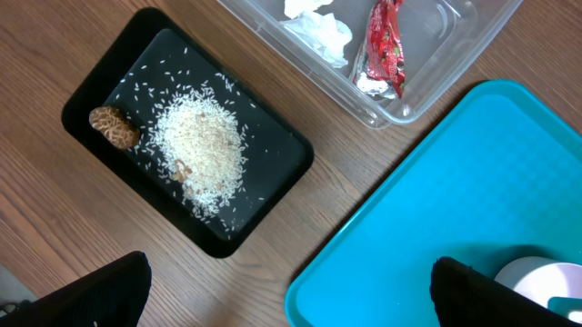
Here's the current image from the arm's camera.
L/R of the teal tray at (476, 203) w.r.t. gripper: right
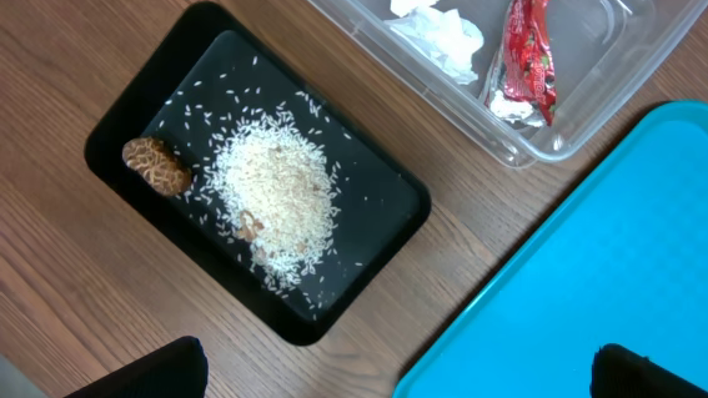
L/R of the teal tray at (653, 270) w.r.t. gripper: right
